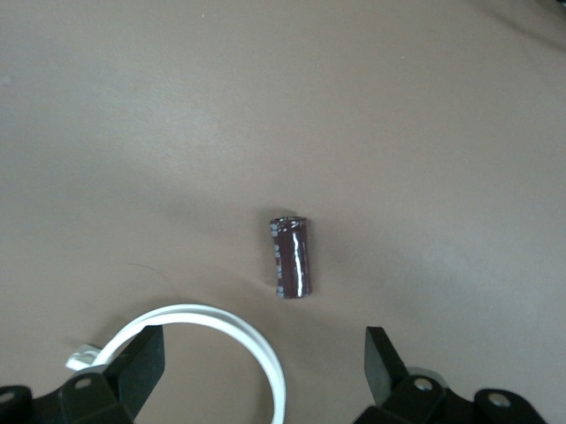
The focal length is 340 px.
The distance separating the electrolytic capacitor from the fingertips is 10.5cm.
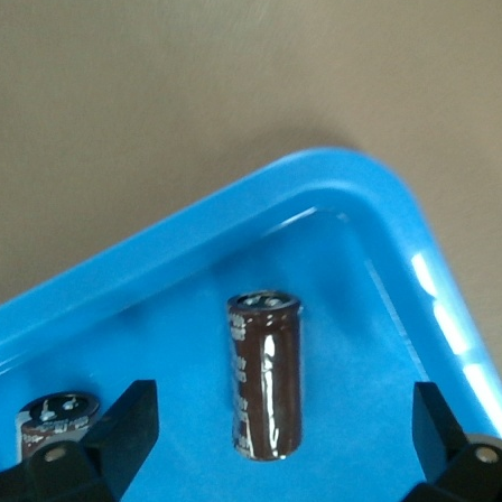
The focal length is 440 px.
The distance separating the dark brown electrolytic capacitor from the fingertips is 1.3cm.
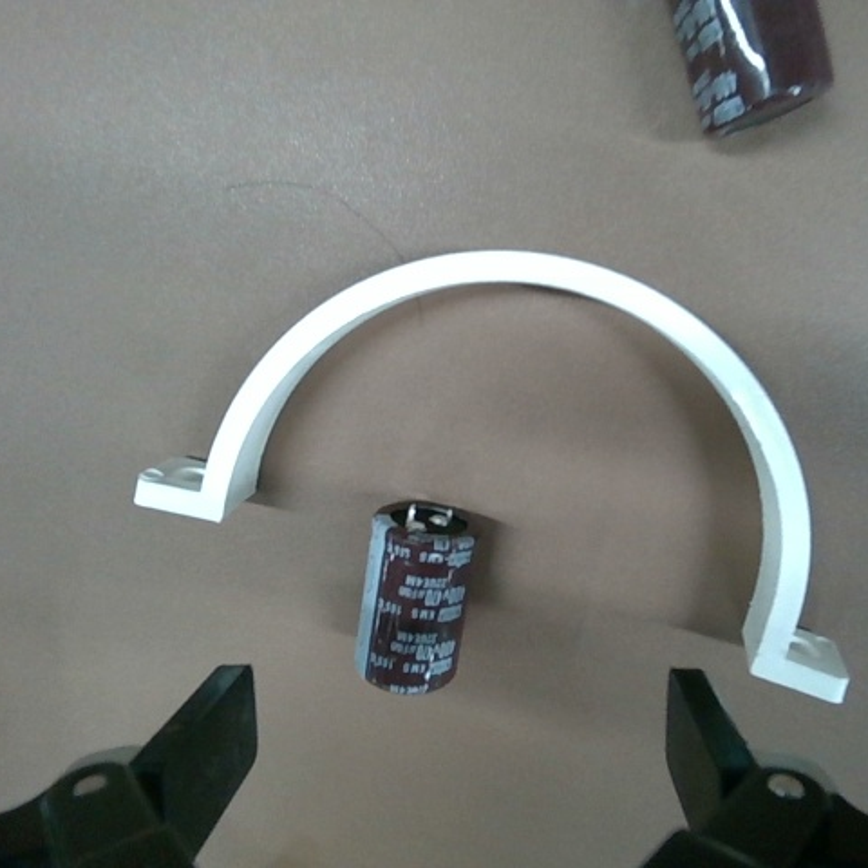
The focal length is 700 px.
The distance separating the dark electrolytic capacitor from the fingertips is 3.1cm.
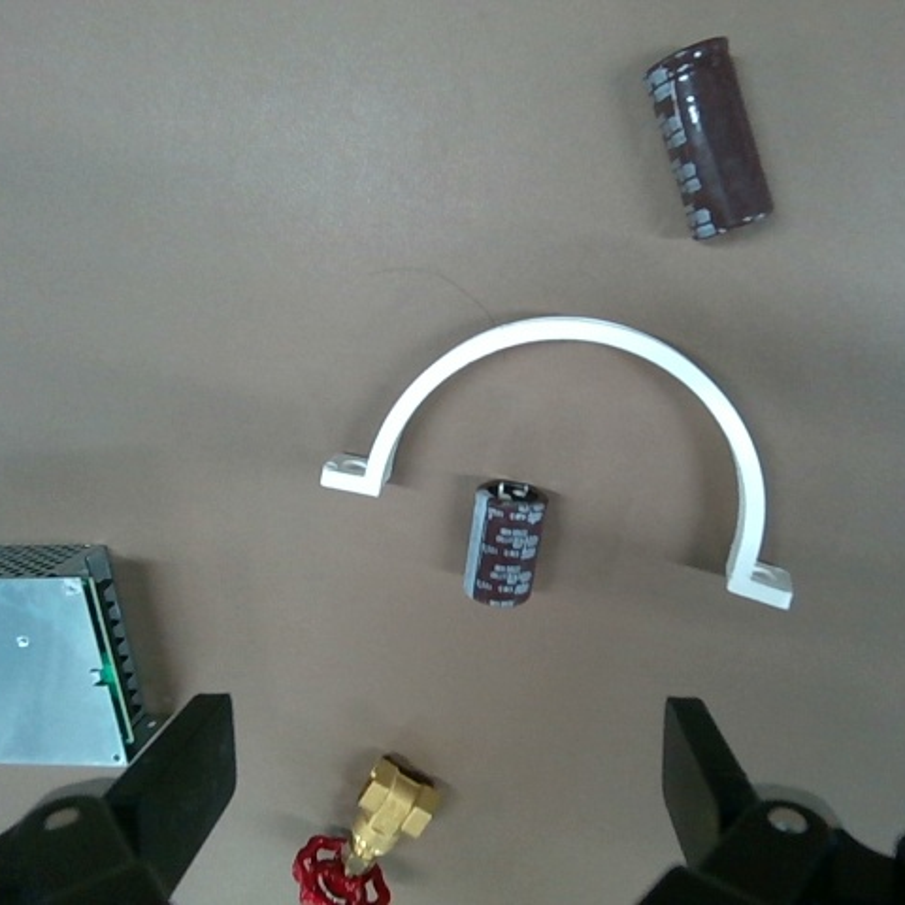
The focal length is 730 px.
The distance separating the dark electrolytic capacitor from the fingertips is 13.6cm.
